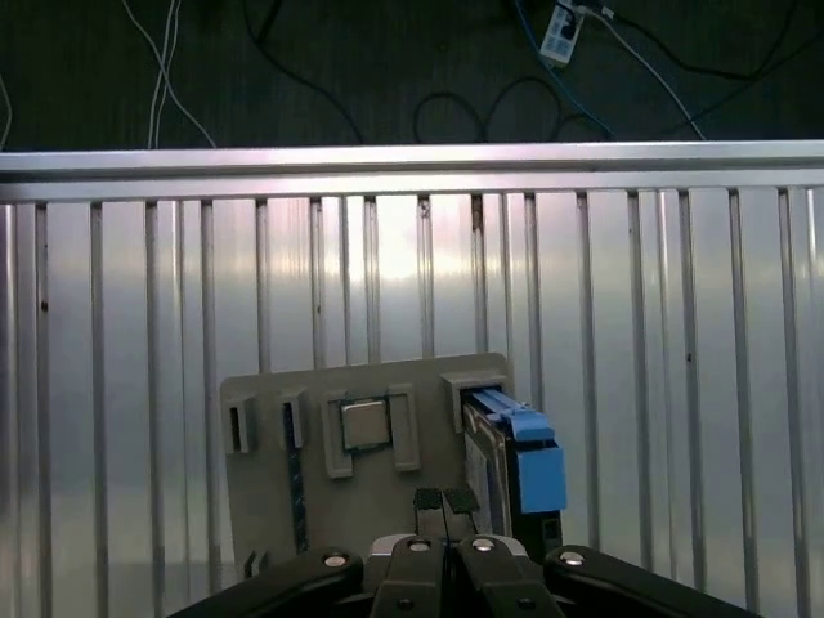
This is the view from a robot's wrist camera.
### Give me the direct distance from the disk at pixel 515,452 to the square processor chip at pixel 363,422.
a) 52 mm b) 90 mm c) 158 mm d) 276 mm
c

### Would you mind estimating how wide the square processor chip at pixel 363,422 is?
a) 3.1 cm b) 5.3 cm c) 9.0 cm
a

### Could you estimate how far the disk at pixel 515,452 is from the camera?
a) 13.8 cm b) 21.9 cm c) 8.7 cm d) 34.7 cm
b

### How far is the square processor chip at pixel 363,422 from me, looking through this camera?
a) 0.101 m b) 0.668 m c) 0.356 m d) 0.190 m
c

